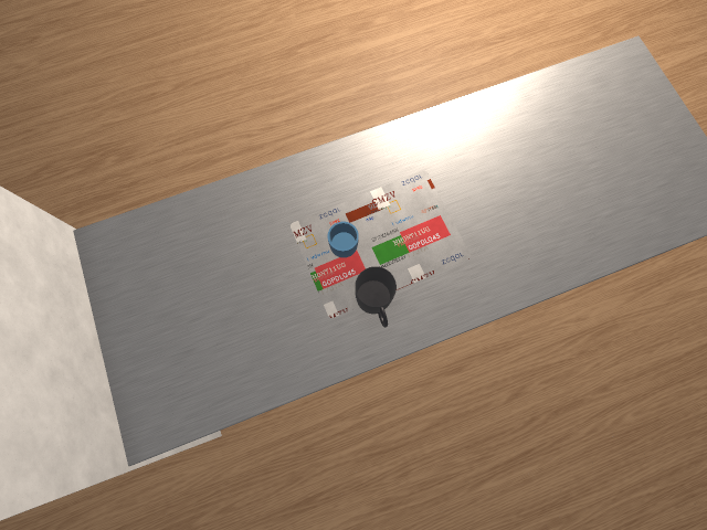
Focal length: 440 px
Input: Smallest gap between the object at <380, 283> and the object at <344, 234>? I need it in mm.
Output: 73
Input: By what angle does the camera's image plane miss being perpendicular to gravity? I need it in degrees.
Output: 15
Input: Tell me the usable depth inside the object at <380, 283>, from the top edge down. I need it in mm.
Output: 119
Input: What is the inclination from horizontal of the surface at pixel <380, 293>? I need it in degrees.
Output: 1
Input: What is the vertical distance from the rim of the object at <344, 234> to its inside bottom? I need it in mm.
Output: 61
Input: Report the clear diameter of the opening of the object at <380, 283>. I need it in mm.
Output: 90
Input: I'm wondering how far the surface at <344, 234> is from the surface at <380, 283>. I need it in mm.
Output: 157
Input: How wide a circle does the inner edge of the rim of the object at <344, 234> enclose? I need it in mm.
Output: 66
